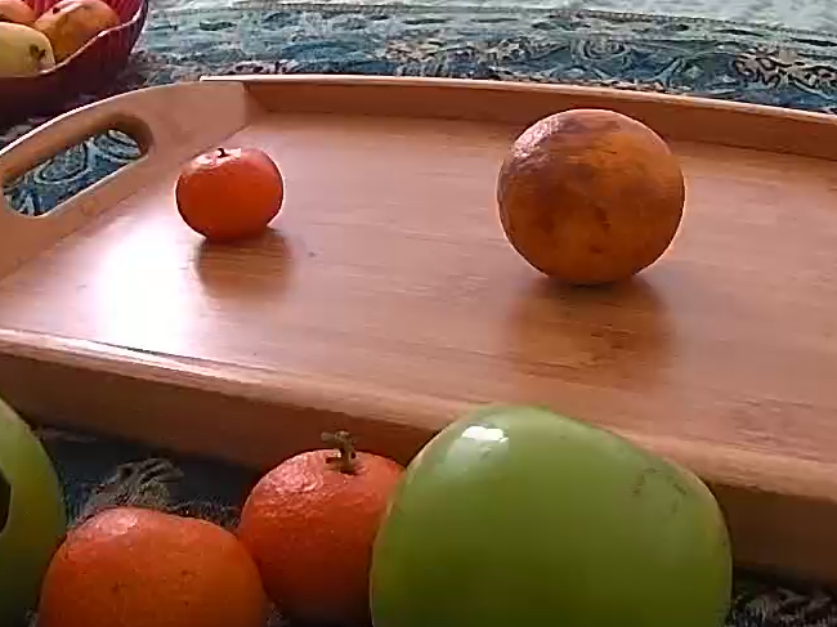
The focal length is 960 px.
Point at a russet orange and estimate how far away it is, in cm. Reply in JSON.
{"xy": [586, 209], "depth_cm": 25.1}
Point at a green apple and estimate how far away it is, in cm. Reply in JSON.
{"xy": [551, 576], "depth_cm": 11.5}
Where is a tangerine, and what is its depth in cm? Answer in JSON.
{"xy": [228, 192], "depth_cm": 29.7}
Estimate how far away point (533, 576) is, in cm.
11.5
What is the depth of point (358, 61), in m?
0.504
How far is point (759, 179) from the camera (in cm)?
34.8
